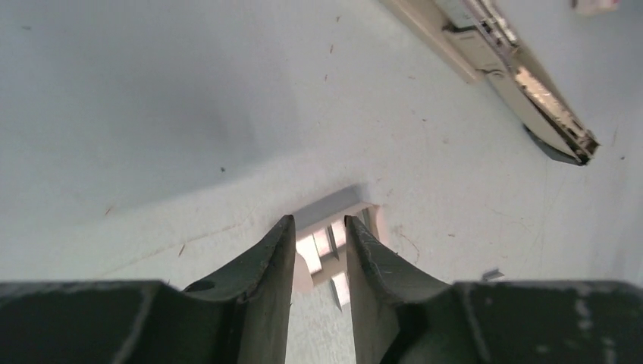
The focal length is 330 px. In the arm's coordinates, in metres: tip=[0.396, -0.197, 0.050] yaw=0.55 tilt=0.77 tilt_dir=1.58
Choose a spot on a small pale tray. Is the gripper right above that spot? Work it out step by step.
Small pale tray: pixel (376, 220)
Where the gripper would land: (289, 200)
Gap right in the image ≈ 0.058 m
Gap up in the image ≈ -0.020 m
Image right, in the arm's axes = (cos(yaw), sin(yaw)) = (cos(0.55), sin(0.55)) = (0.853, 0.523)
Image up, in the arm's axes = (-sin(yaw), cos(yaw)) = (-0.523, 0.853)
Move = gap right * image right + gap up * image up = 0.058 * (0.853, 0.523) + (-0.020) * (-0.523, 0.853) = (0.060, 0.013) m
Target = tip + move = (0.396, -0.197) + (0.060, 0.013) = (0.456, -0.184) m
Distance to move = sqrt(0.060^2 + 0.013^2) = 0.061 m
Lined up (within 0.02 m)? 0.061 >= 0.02, so no
